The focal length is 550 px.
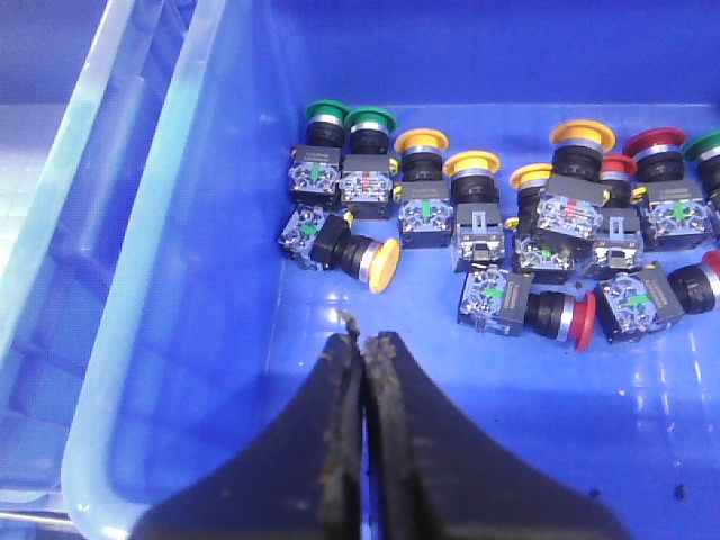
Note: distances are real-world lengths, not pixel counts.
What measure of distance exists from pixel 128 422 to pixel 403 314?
7.84 inches

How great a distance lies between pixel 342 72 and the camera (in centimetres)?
41.0

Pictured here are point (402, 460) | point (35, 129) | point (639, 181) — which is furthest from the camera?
point (35, 129)

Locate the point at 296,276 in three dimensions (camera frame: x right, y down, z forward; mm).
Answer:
(-45, 20, 383)

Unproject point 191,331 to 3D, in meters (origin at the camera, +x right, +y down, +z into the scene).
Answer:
(-0.077, 0.038, 0.253)

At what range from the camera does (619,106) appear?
423 mm

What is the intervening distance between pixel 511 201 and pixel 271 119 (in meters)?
0.176

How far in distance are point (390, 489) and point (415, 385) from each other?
1.7 centimetres

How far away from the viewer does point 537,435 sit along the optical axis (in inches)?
12.92

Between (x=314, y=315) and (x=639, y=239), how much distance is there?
211mm

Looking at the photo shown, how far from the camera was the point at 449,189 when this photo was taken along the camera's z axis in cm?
39.0

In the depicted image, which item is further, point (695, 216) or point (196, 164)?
point (695, 216)

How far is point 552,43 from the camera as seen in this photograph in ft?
1.235

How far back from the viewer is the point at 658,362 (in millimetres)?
340

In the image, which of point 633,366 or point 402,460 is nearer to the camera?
point 402,460

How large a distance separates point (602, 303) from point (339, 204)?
182 millimetres

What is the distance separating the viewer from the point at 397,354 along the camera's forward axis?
10.2 cm

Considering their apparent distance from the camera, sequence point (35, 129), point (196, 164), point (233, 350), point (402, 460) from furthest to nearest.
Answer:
point (35, 129), point (233, 350), point (196, 164), point (402, 460)

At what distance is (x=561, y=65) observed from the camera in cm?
39.3

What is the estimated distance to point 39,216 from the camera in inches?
9.45

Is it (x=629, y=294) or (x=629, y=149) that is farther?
(x=629, y=149)

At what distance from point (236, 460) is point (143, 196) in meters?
0.189

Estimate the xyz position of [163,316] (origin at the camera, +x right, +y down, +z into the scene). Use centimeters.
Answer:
(-8.1, 2.9, 22.9)
